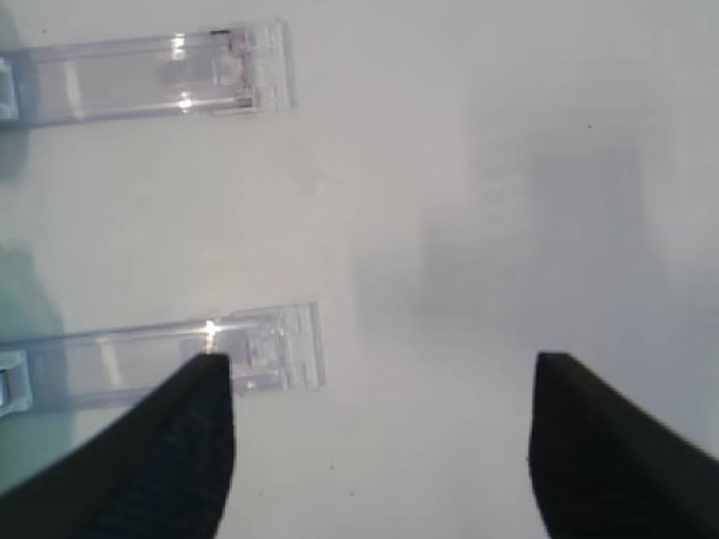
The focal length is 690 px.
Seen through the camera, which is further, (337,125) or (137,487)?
(337,125)

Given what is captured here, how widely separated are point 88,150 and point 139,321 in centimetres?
7.8

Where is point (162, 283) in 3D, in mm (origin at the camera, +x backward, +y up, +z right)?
(-311, -6, -87)

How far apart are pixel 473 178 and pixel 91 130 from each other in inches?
6.64

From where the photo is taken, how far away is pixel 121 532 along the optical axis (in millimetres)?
75

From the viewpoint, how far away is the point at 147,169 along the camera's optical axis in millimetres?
307

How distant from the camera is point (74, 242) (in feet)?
1.018

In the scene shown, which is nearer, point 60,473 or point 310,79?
point 60,473

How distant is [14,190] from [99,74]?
0.063 metres

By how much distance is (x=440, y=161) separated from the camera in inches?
11.95

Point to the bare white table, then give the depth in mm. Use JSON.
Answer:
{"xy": [522, 152], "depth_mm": 302}

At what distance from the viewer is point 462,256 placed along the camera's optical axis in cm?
30.7

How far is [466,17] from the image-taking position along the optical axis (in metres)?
0.298

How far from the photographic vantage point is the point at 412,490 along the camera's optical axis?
0.315 meters

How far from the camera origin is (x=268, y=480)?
0.316 m

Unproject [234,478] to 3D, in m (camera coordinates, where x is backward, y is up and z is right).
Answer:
(-0.316, -0.094, -0.056)

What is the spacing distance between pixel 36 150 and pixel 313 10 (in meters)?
0.135
